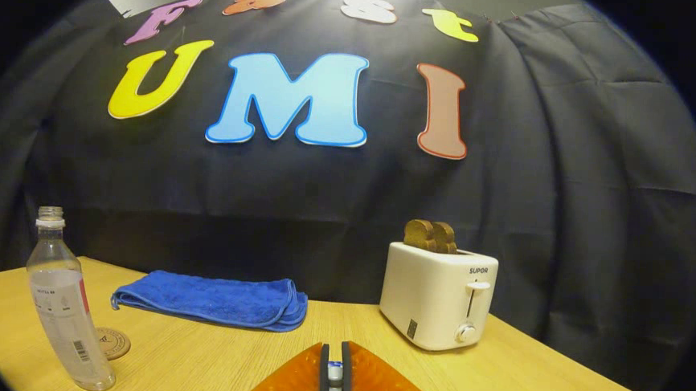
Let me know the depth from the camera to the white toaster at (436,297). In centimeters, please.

30.8 cm

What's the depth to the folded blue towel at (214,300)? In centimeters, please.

36.3 cm

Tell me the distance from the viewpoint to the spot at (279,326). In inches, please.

13.5 in

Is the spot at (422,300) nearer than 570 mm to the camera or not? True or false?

true

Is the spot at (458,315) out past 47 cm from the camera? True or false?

false

